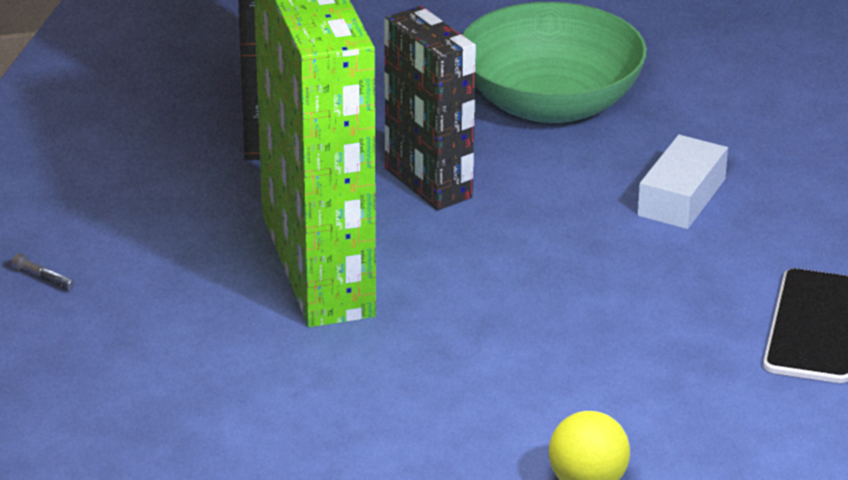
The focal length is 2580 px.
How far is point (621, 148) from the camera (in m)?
2.569
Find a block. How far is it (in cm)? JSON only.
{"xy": [682, 181], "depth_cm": 245.2}
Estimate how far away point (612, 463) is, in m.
2.090
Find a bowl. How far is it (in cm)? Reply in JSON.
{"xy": [554, 59], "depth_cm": 268.8}
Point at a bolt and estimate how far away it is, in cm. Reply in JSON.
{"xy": [40, 271], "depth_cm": 236.8}
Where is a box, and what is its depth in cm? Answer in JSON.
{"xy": [319, 153], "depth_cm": 221.6}
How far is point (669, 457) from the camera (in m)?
2.165
